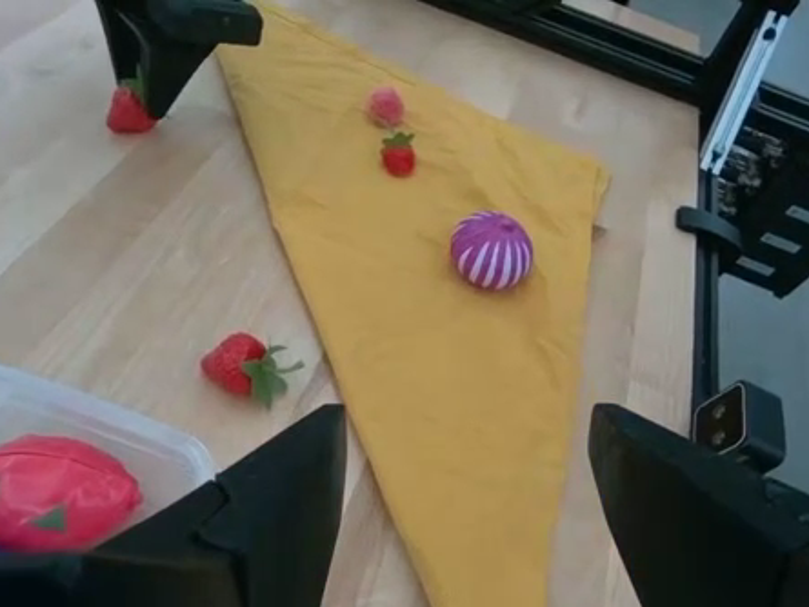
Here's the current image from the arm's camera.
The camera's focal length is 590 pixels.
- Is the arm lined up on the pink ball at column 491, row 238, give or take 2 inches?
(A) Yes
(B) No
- (A) Yes
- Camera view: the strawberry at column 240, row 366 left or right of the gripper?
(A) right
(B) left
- (B) left
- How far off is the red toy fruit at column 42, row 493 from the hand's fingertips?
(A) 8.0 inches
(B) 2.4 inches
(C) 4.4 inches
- (A) 8.0 inches
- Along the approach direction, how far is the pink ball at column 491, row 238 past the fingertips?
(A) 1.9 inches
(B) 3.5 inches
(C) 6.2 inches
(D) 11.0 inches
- (D) 11.0 inches
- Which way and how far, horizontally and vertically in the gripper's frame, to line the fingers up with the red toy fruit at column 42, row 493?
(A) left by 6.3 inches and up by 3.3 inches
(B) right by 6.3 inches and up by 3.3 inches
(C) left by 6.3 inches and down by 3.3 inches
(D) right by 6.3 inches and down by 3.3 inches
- (C) left by 6.3 inches and down by 3.3 inches
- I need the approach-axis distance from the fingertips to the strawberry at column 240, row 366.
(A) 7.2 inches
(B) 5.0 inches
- (A) 7.2 inches
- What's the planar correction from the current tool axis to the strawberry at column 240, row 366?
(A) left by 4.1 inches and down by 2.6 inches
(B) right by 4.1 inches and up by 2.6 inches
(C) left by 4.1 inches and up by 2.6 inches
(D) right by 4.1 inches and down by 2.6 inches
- (A) left by 4.1 inches and down by 2.6 inches
